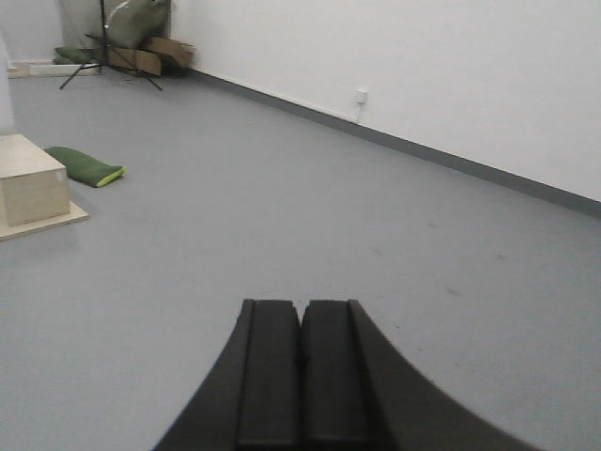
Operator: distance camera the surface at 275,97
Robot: That's 393 centimetres.
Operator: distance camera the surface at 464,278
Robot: That's 189 centimetres.
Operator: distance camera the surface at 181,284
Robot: That's 163 centimetres.
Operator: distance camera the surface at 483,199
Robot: That's 267 centimetres.
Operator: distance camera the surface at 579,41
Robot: That's 249 centimetres.
